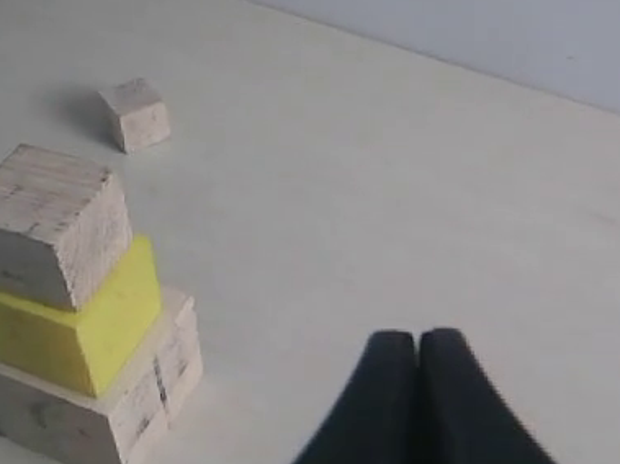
1. If paint floods the photo upward from the bottom, does the yellow cube located at (79, 348) stay clear of it longer than the large cube located at (105, 435)?
a: no
b: yes
b
2. With one ping from a sonar on the camera, would it pick up the echo off the medium-small pale cube located at (138, 115) after the one off the large cube located at (105, 435)?
a: no
b: yes
b
3. To slide the large cube located at (105, 435) away from the centre of the photo, which side of it should I push, left or right?
a: right
b: left
a
